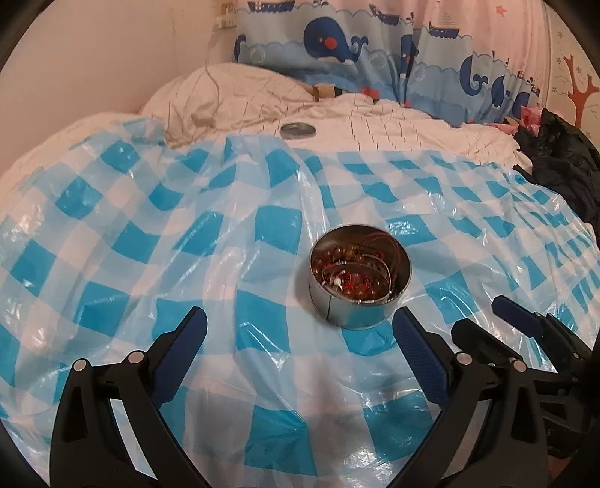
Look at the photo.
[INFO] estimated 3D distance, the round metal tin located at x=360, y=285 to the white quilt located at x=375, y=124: 64.4 centimetres
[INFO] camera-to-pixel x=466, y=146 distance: 59.8 centimetres
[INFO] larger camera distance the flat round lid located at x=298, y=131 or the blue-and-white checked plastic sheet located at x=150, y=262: the flat round lid
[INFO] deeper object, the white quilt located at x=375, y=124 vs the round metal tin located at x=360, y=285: the white quilt
